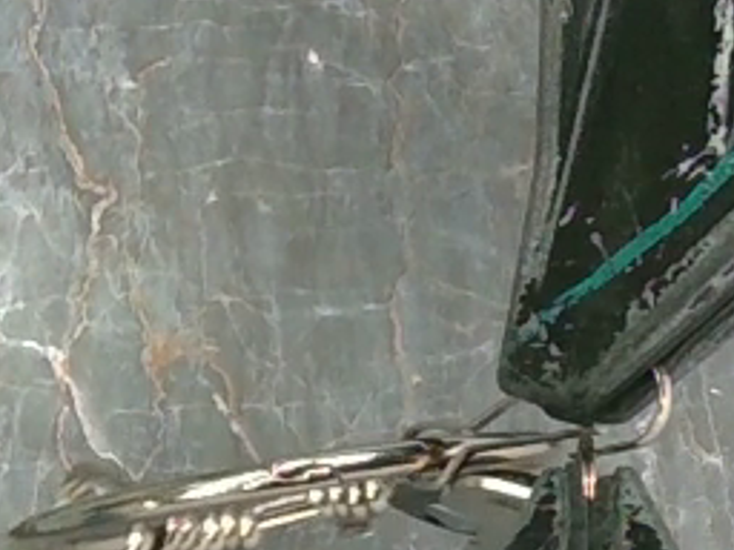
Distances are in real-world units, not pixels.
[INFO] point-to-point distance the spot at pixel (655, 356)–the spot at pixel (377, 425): 0.24 metres.
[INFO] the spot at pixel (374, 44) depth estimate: 0.41 metres.
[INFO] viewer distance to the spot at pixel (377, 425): 0.38 metres.
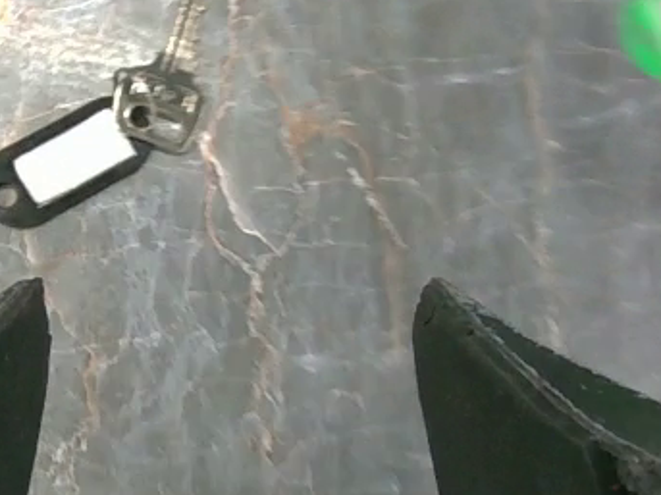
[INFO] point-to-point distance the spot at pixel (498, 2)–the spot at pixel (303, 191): 0.08 metres.
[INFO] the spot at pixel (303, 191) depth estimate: 0.23 metres.
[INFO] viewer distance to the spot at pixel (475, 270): 0.25 metres.
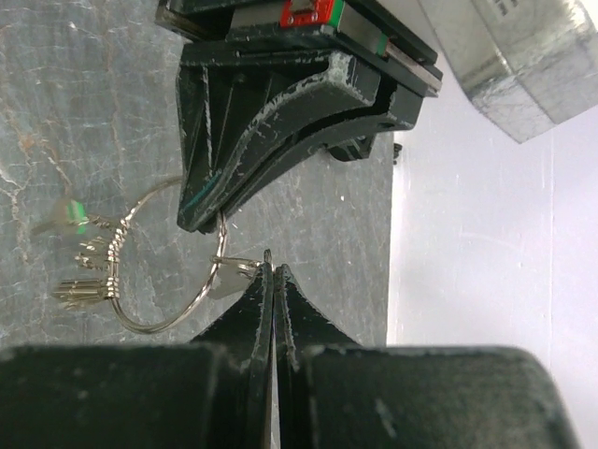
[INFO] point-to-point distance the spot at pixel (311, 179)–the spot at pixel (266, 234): 0.11 metres.
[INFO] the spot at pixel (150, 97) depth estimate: 0.37 metres.
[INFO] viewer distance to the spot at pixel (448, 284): 0.67 metres.
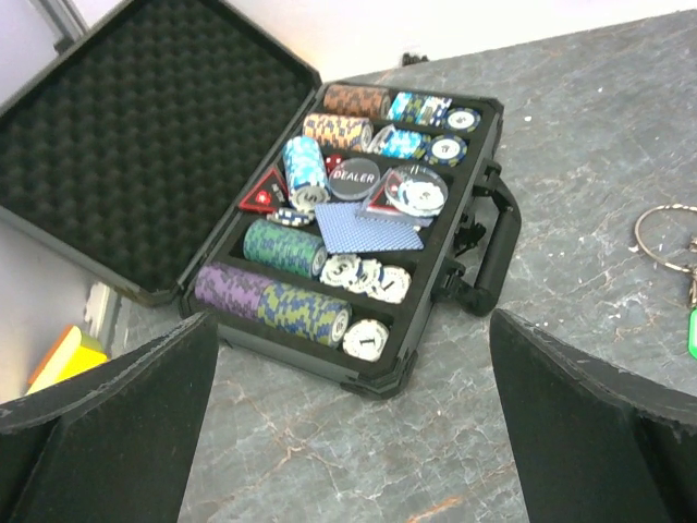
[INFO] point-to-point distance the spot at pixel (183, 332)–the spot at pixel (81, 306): 0.48 metres.
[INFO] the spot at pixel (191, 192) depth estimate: 0.47 metres.
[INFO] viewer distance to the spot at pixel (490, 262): 0.42 metres.
